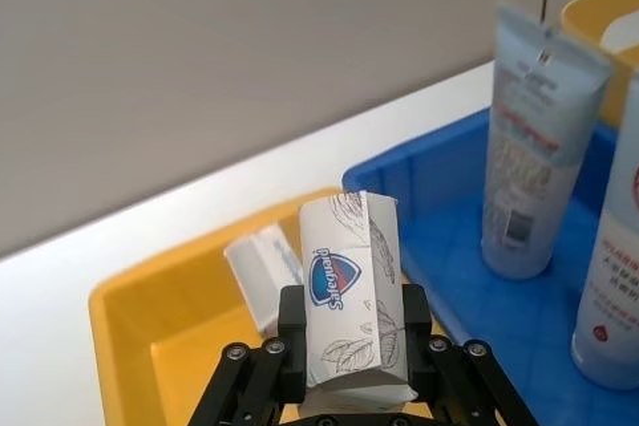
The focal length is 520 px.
open gripper how much for the tube at (550, 81)? Use cm. Just the number.
Answer: 5.4
What is the depth value of the tube at (550, 81)? Use cm. Just the number.
Answer: 24.2
